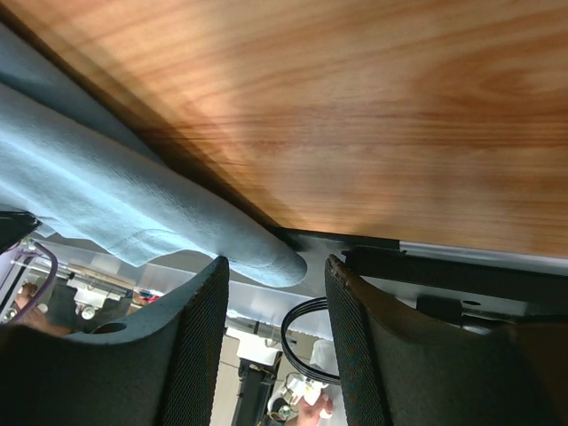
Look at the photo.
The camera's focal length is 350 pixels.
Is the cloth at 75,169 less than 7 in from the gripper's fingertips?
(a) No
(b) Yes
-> b
